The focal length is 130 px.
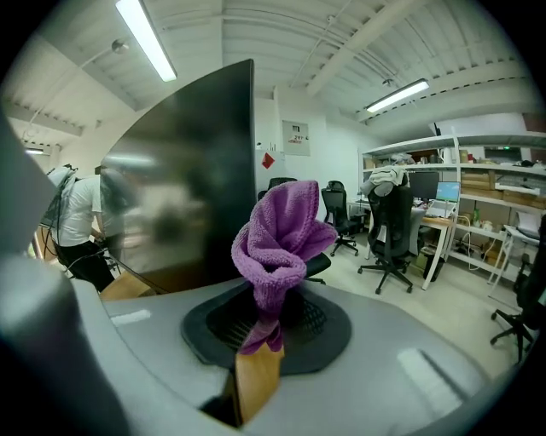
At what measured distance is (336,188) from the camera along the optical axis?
63.27 inches

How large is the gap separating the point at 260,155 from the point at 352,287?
1.717m

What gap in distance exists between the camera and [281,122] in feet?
5.498

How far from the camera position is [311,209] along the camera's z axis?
0.313 feet

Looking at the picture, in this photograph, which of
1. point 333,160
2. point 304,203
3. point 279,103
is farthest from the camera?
point 333,160

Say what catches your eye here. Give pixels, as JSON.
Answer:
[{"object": "cloth", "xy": [277, 242]}, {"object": "monitor", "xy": [188, 179]}]

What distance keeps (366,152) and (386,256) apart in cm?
221.1

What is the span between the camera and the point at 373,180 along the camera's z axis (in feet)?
3.028

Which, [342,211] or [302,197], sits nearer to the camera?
[302,197]

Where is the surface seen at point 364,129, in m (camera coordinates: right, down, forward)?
(2.106, -1.979, 2.263)

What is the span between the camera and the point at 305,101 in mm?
1694

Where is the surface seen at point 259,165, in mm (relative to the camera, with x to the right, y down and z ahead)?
(-148, -564, 1387)

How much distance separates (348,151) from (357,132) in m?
0.637

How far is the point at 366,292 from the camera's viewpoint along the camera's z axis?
965 mm

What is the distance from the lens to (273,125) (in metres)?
1.859

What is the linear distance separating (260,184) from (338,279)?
1.359 meters

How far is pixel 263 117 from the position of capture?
1.795 m

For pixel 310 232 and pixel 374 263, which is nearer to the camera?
pixel 310 232
